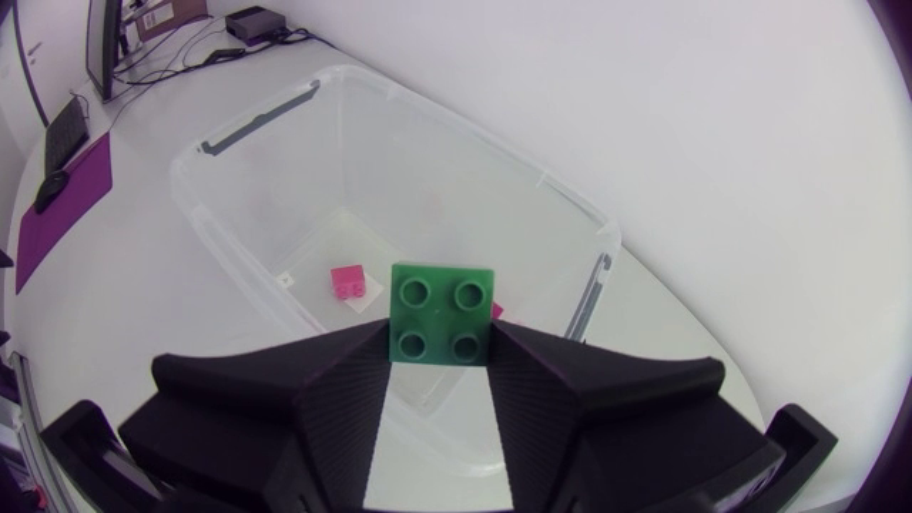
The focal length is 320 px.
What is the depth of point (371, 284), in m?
0.336
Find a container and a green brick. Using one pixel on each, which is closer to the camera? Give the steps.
Container: at (349, 177), depth: about 34.6 cm
Green brick: at (442, 297), depth: about 9.8 cm
Depths: 9.8 < 34.6
Closer to the camera: green brick
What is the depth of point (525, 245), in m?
0.272
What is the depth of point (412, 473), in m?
0.237
